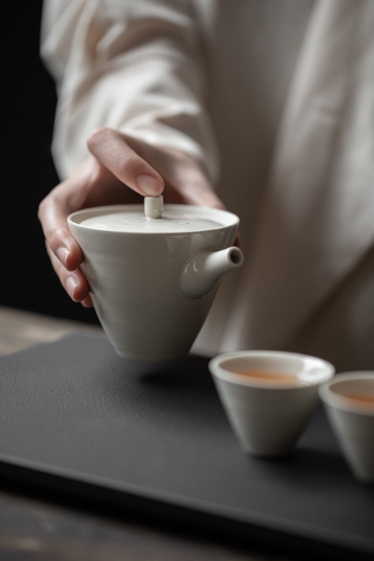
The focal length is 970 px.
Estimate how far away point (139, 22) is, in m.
0.771
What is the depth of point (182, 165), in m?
0.666
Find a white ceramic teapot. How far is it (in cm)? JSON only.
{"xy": [154, 271], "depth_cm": 52.6}
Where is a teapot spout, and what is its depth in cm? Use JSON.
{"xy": [208, 270], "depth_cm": 52.7}
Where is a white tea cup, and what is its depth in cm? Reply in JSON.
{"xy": [268, 396], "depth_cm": 44.9}
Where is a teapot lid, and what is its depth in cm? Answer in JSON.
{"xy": [154, 217], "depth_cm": 55.7}
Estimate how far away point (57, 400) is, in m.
0.528
